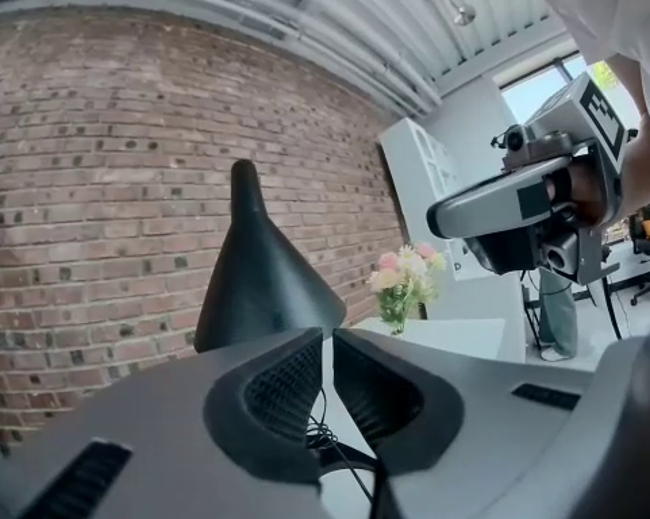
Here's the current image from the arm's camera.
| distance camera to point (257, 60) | 80.8 cm |
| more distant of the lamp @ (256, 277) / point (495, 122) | Point (495, 122) |
